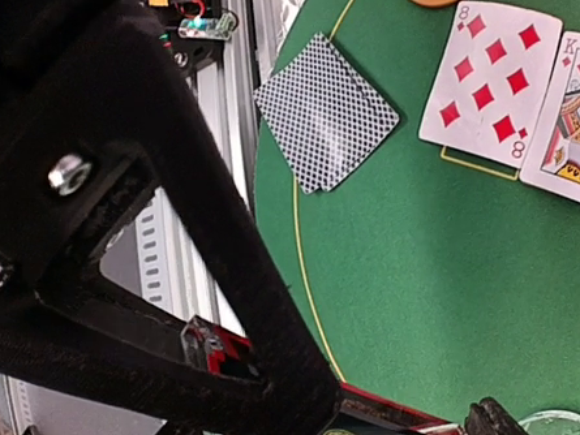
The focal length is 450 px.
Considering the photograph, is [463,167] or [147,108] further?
[463,167]

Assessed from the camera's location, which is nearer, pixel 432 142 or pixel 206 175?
pixel 206 175

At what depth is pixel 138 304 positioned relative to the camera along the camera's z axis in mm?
96

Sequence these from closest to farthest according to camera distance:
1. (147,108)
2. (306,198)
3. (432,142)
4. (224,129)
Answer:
(147,108)
(432,142)
(306,198)
(224,129)

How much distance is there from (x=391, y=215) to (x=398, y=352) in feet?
0.246

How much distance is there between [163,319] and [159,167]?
4.5cm

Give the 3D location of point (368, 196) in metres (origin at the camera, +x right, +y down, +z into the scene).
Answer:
(0.044, -0.012, 0.246)

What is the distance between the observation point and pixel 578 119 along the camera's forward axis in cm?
17.8

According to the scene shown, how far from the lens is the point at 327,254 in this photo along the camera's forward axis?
0.258 m

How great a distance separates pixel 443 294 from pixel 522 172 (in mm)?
74

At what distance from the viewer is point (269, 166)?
11.36 inches

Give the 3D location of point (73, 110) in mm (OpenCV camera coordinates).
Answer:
(-30, -14, 56)

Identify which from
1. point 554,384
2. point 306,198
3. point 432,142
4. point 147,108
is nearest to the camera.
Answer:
point 147,108

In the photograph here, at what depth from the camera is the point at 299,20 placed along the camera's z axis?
0.282 meters

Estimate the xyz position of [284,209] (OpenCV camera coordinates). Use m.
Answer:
(-0.003, -0.005, 0.279)

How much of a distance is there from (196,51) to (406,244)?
0.729 ft

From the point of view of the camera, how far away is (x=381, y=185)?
24.1 centimetres

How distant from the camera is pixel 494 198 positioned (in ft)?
0.670

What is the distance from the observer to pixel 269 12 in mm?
302

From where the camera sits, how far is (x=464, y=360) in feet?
0.680

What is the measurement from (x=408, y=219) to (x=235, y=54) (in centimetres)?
18.4

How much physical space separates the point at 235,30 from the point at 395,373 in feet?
0.869
